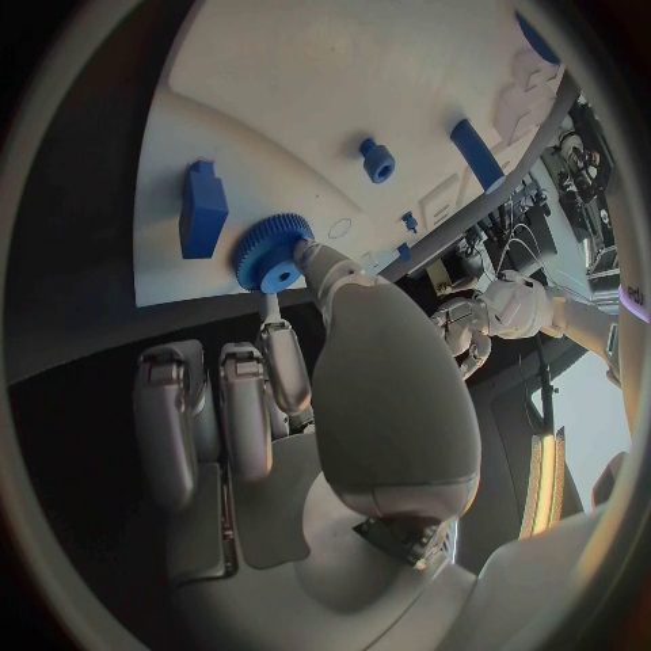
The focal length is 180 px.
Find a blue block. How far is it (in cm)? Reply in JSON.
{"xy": [204, 210], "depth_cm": 4.8}
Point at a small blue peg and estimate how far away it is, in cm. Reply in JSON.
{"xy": [375, 160], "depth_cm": 6.5}
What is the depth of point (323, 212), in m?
0.12
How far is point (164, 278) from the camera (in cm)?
9.2
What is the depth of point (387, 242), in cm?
24.2
